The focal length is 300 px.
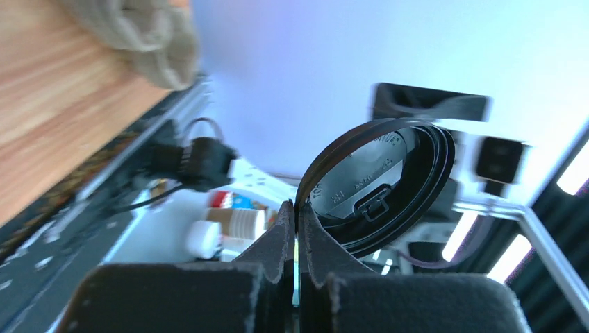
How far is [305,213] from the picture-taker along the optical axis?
0.119 m

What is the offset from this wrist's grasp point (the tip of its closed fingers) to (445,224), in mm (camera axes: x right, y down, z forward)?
(140, 35, 136)

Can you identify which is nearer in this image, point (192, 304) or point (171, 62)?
point (192, 304)

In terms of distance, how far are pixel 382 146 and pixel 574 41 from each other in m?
0.746

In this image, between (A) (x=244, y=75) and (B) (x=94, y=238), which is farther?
(A) (x=244, y=75)

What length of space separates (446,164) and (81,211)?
1.455 ft

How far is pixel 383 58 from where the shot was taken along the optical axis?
0.684m

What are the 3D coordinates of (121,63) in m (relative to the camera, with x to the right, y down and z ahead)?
(-0.260, -0.155, 0.434)

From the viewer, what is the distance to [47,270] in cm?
35.4

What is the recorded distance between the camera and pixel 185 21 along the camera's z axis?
0.436 meters

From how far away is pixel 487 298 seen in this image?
32 mm

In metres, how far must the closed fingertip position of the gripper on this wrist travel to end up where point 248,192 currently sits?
0.410

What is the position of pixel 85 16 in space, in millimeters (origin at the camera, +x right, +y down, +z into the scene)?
(-219, -156, 303)

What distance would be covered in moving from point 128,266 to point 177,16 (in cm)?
47.3

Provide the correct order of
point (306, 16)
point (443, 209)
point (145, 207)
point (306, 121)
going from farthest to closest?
point (306, 121), point (306, 16), point (145, 207), point (443, 209)

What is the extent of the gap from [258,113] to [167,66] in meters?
0.399

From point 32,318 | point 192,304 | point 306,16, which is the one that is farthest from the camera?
point 306,16

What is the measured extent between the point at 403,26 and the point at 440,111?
487 millimetres

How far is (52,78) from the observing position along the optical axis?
1.074ft

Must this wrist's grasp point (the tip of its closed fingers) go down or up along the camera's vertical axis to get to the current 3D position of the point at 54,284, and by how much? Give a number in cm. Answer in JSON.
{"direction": "down", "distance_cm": 12.2}

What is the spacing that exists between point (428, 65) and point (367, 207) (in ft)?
2.062

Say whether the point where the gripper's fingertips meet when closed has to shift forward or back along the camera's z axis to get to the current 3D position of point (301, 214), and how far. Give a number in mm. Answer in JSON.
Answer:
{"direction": "back", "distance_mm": 30}

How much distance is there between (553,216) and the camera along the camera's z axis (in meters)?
2.183

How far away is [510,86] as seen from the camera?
0.683 meters

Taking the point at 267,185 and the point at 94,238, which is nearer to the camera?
the point at 94,238

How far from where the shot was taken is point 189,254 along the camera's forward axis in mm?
752

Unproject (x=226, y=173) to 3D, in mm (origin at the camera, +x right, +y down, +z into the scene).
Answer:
(-125, 6, 510)
